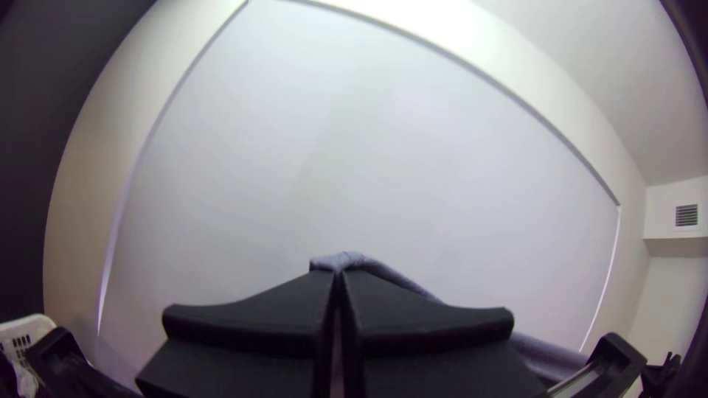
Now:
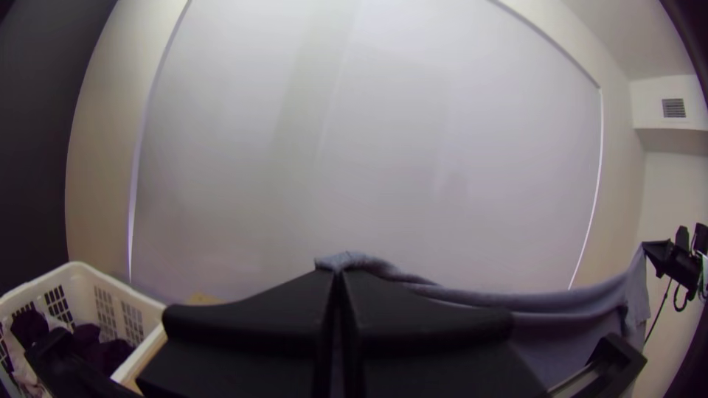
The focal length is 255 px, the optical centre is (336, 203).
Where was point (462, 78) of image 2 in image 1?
[490, 217]
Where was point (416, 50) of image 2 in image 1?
[447, 180]
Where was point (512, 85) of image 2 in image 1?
[540, 221]
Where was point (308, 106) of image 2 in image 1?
[311, 235]
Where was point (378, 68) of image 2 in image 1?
[400, 200]
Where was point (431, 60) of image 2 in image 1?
[461, 193]
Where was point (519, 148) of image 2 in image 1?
[531, 293]
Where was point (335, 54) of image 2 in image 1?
[353, 173]
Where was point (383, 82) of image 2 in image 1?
[403, 218]
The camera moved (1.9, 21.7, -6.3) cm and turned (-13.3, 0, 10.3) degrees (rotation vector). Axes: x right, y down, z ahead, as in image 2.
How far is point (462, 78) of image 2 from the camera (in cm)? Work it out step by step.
Match in image 1: (490, 217)
Lens distortion: too large to triangulate
Estimated depth: about 66.3 cm
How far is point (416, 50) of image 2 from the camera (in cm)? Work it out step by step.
Match in image 1: (447, 180)
Lens distortion: too large to triangulate
Estimated depth: about 65.2 cm
